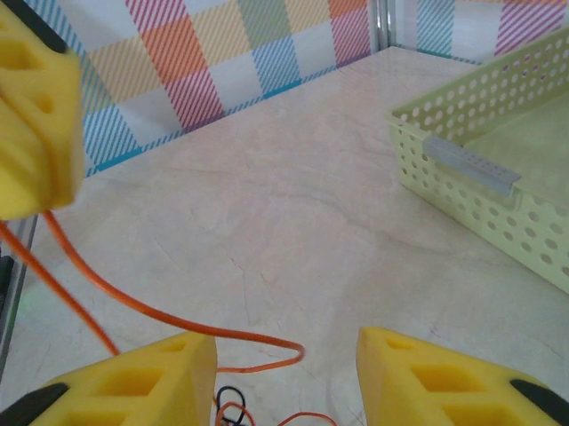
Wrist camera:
For this image, determine the depth of the surface at column 370, row 15. I need it in cm. Roughly is fine. Don't use digits. Seventy-one centimetres.
which one is more distant the surface at column 206, row 25 or the surface at column 476, row 344 The surface at column 206, row 25.
what is distance of the surface at column 497, row 278 to the camera
I need it in cm. Roughly is fine. Don't use digits. Twenty-six centimetres.
Please report the distance between the lens and the surface at column 301, row 313. I need it in cm. Roughly is fine. Don't use digits. Twenty-eight centimetres.
Would you say the surface at column 52, row 193 sits under 5 centimetres away from the camera? Return a boolean. False
From this vantage point, how far off is the surface at column 183, row 141 (cm)? Roughly is fine. Don't use digits. Fifty-nine centimetres.
